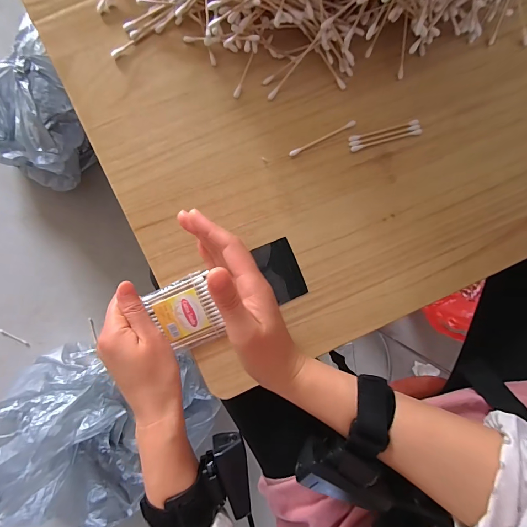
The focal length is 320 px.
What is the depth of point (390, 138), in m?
0.31
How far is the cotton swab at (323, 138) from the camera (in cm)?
30.3
